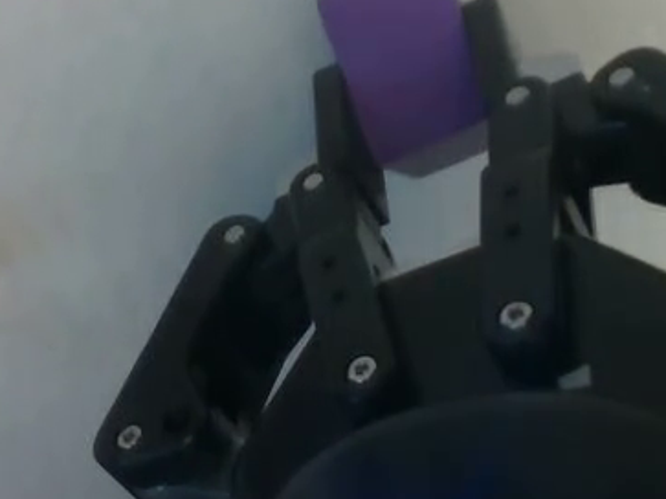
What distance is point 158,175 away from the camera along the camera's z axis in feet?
1.038

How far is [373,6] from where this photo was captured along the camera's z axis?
0.781ft

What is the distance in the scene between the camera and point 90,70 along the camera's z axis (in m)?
0.295

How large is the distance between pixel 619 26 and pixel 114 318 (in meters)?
0.172

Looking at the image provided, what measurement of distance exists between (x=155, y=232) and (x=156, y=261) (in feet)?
0.038

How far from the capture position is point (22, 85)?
29.6 cm

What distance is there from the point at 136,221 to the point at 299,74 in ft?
0.223

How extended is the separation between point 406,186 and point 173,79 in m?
0.074

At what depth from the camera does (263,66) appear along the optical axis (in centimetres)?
29.7

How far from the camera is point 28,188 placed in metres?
0.316

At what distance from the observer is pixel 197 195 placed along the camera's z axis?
0.321 m

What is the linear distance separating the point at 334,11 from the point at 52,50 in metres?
0.090

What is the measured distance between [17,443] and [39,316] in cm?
6.0

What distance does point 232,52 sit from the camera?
294 millimetres

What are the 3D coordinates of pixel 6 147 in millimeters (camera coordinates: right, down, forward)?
(-91, -29, 308)

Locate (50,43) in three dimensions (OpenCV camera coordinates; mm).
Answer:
(-74, -54, 289)

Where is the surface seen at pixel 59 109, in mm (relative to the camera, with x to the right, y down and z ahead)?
(-75, -38, 301)

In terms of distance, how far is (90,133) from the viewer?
306 millimetres
